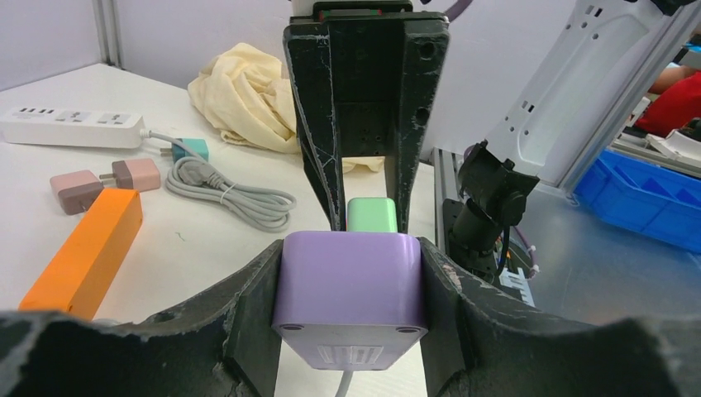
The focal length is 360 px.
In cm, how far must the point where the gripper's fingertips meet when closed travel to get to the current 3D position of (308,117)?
7.0

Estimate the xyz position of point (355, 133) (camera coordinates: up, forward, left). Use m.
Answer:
(0.040, 0.216, 0.001)

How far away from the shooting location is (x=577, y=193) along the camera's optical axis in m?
0.75

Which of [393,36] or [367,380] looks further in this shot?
[367,380]

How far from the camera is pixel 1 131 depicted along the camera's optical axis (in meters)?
0.47

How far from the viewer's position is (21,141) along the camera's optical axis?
46.0 centimetres

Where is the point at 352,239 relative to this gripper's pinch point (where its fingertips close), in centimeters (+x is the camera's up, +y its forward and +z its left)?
(0.6, -3.5, -0.1)

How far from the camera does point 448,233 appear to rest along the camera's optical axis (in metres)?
0.52

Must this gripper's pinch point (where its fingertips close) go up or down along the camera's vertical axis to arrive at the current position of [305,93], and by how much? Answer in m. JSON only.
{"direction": "up", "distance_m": 0.070}

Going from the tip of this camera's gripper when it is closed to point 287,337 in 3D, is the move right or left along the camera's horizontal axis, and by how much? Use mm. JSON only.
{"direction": "left", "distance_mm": 21}

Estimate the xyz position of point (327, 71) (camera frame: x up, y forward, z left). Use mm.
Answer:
(61, 168, 13)

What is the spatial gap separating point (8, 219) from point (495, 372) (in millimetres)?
491

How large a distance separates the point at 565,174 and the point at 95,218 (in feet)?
2.67

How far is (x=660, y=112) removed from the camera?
1.26 meters

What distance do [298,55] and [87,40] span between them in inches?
30.76

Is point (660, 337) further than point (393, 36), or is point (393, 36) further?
point (393, 36)

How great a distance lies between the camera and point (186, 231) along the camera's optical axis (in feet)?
1.36

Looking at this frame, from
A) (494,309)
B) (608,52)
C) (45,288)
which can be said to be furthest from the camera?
(608,52)

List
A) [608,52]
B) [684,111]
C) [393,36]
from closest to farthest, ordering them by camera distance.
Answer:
[393,36] < [608,52] < [684,111]

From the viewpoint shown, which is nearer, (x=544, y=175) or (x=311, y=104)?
(x=311, y=104)

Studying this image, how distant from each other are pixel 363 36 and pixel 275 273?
0.390ft

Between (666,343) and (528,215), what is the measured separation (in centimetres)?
67.7

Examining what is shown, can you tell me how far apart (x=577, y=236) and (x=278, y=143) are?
54.2 centimetres

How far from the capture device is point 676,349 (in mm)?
33

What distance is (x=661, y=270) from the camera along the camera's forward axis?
2.002 feet

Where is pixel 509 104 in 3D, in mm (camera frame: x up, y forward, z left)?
(192, 714, -308)

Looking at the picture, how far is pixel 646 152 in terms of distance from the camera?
3.539 ft
